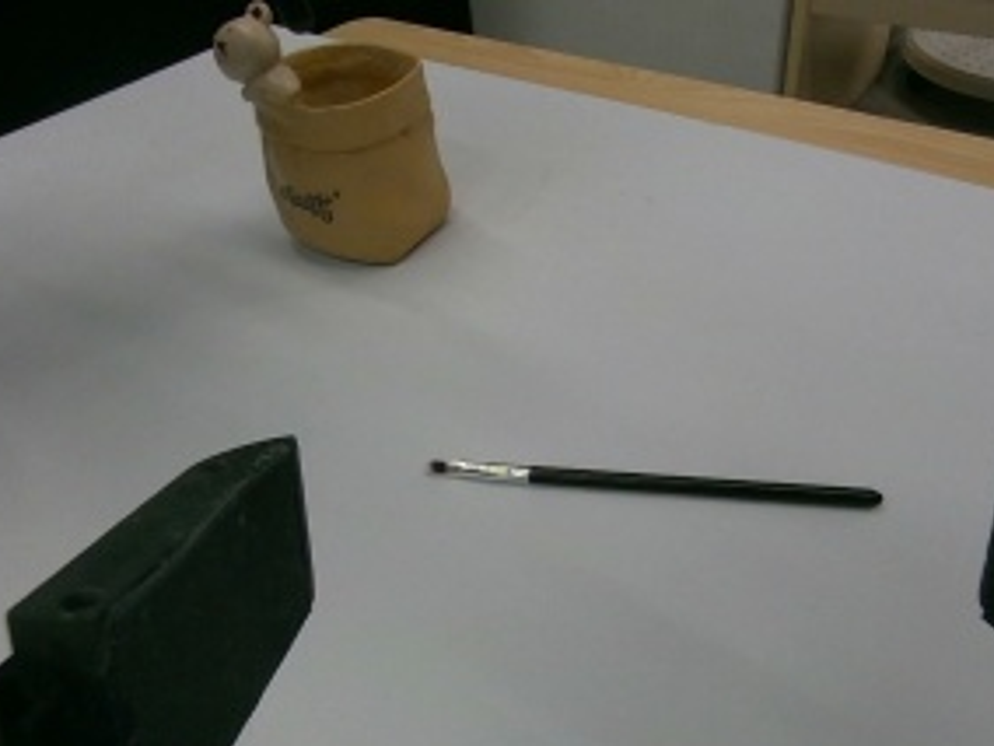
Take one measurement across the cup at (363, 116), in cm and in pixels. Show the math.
Physical size: about 8.0 cm
Edge pixels: (263, 157), (429, 91)
Size in pixels = sqrt((429 - 263)^2 + (157 - 91)^2) = 179 px
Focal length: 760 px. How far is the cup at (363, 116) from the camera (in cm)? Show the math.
Depth = focal length * physical size / size in pixels = 760 * 8.0 / 179 = 34.0 cm
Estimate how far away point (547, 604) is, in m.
0.225
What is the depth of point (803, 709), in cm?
19.8
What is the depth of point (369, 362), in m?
0.309
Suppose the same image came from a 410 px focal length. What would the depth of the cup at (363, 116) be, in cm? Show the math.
Depth = focal length * physical size / size in pixels = 410 * 8.0 / 179 = 18.3 cm
